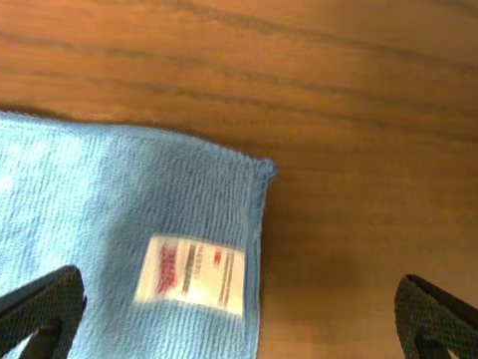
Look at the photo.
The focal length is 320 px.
[request] What would it take, sideways and vertically, for the arm to point at the cloth near (52,193), in centimetres?
[reply] left by 6.6 cm, up by 1.9 cm
[request] my fingertips and the white label near (193,270): how far apart, in centimetres?
[reply] around 2.4 cm
[request] What's the approach distance from the fingertips to the cloth near (52,193), in centimetres?
[reply] around 2.9 cm
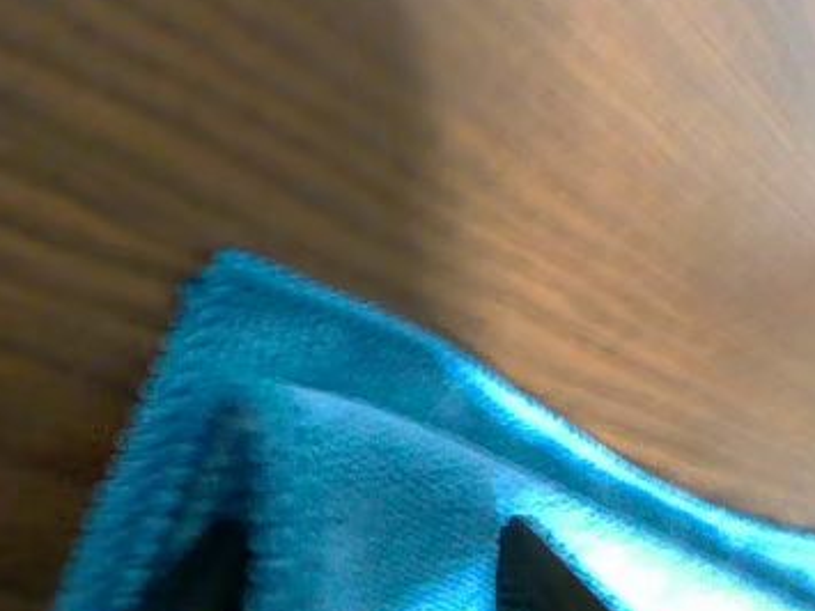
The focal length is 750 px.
[request] What would it take, sideways and vertically, for the arm to point at the cloth near (331,432), in centimetres?
[reply] left by 0.2 cm, up by 1.3 cm
[request] What's the approach distance from the fingertips to the cloth near (331,432), in centimetres?
[reply] around 0.8 cm
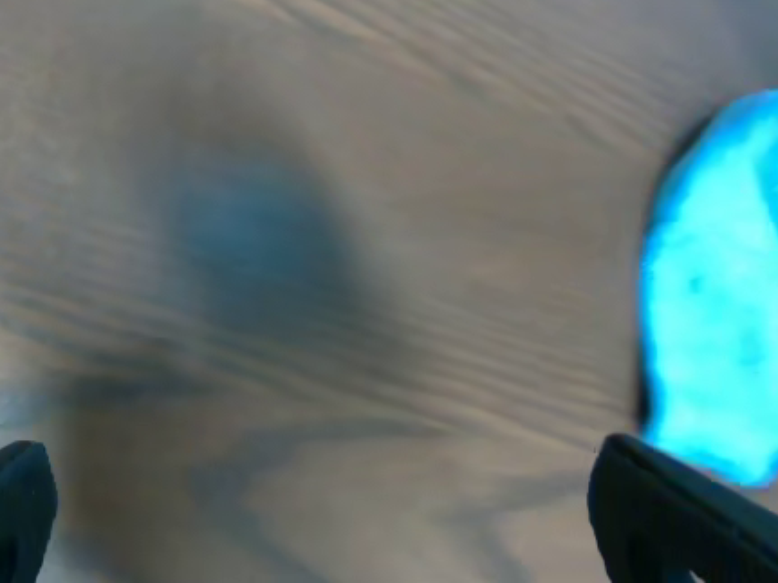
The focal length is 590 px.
[request] What's the approach distance from the fingertips to the cloth near (762,304), in centimetres?
[reply] around 21.9 cm
